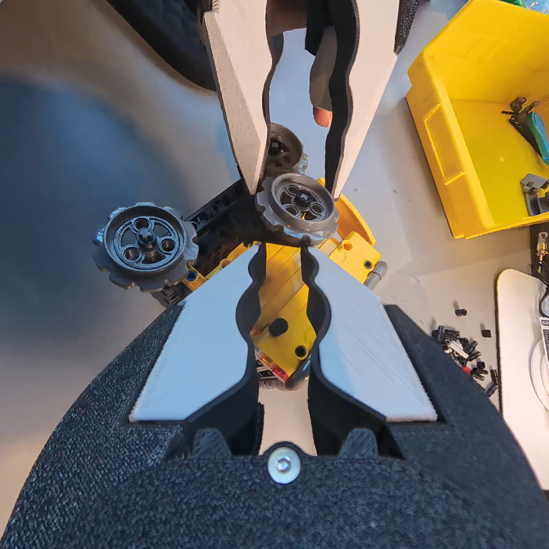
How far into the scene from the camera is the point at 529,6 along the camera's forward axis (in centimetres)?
41.3

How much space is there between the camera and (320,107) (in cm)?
15.8

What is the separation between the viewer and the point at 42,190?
21.1 cm

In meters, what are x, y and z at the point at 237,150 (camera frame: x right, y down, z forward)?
(-0.015, -0.052, 0.124)

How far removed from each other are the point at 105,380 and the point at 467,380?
0.286 feet

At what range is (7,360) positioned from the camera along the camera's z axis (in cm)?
18.4

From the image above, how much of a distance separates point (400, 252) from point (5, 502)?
1.115 ft

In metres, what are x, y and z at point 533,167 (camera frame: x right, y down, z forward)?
(0.368, -0.153, 0.401)

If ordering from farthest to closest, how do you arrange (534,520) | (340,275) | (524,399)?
(524,399), (340,275), (534,520)

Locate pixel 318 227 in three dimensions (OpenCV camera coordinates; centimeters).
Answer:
(2.0, -2.1, 12.9)

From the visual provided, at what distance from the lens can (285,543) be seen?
0.141 ft

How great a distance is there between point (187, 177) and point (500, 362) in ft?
1.185

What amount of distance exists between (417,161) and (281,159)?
0.252 m

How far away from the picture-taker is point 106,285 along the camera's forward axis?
21.0 centimetres

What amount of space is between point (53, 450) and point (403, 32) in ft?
0.581

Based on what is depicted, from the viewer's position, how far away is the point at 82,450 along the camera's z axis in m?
0.059

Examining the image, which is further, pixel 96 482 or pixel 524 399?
pixel 524 399

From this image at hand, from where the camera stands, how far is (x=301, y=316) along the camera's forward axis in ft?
0.479

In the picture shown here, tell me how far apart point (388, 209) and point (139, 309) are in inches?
9.95

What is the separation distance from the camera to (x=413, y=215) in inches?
12.35

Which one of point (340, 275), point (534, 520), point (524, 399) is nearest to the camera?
point (534, 520)
